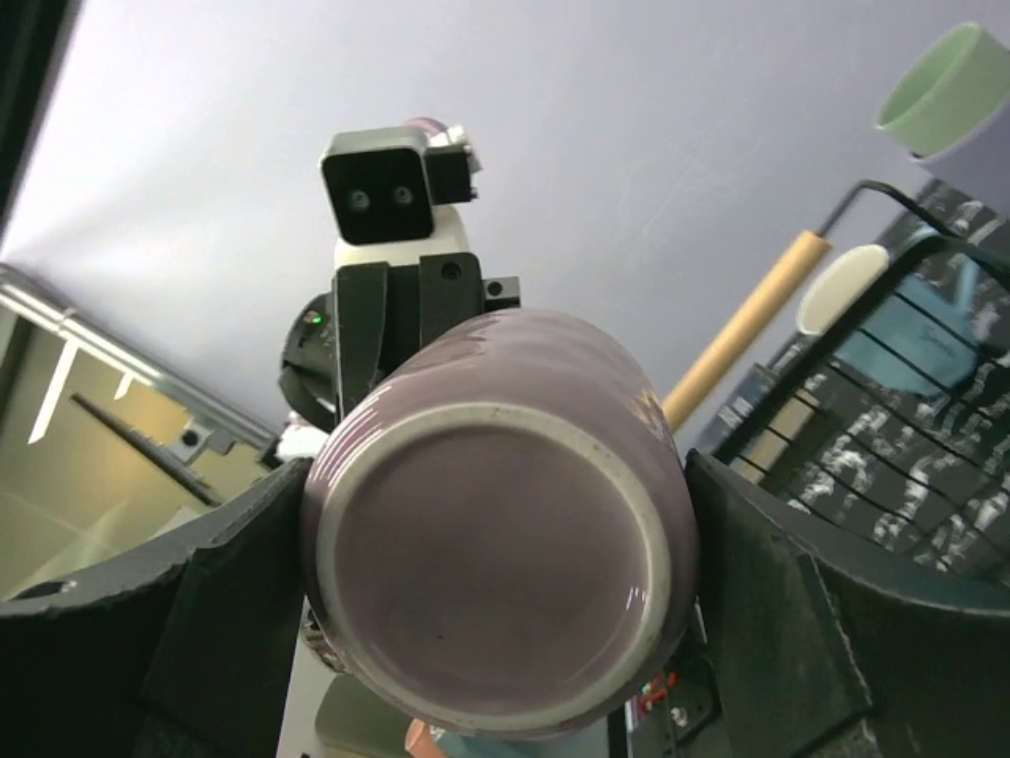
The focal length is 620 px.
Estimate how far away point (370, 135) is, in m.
0.25
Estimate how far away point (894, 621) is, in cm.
6.4
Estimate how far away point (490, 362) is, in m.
0.11
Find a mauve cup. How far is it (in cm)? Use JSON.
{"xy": [499, 540], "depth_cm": 11.8}
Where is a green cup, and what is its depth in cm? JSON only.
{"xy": [955, 86], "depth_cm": 39.6}
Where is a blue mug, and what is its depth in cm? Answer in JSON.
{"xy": [912, 346], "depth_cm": 44.6}
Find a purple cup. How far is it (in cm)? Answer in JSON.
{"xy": [972, 165], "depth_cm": 41.9}
